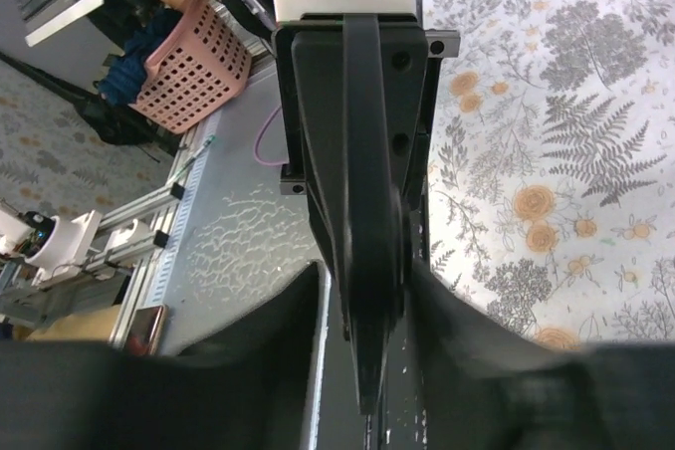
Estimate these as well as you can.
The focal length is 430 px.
What's the overall length of the pink basket? (in centimeters)
Roughly 26.1 cm
For this photo, is the phone at [149, 318] or the pink basket closer to the camera?
The phone
what's the real distance the pink basket at [199, 64] to the phone at [149, 318]
(in centimeters)
Roughly 49.0 cm
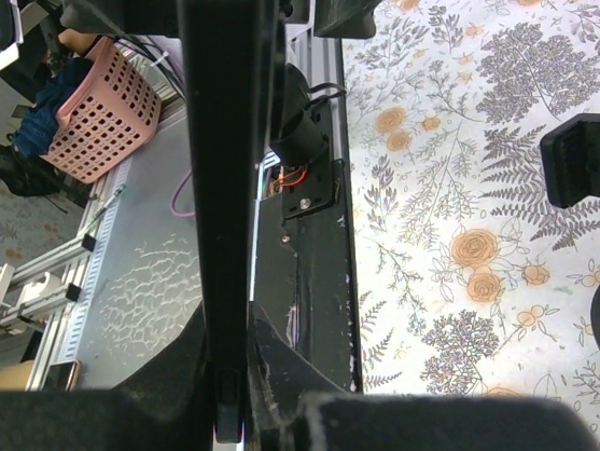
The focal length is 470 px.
For this photo, is the pink basket or the phone closer to the camera?
The phone
what's the real distance the phone at [64, 372] to the pink basket at [108, 117]
(in centimeters)
Roughly 48.4 cm
